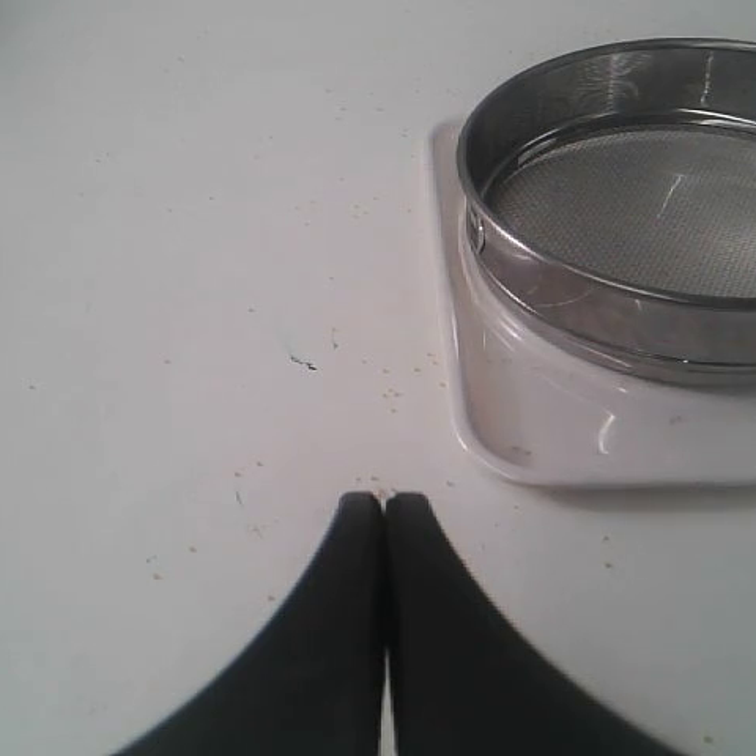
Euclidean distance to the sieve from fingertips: 32.9 centimetres
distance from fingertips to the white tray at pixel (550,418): 19.2 centimetres
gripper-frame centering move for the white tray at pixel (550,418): 6.8 centimetres right / 6.0 centimetres down
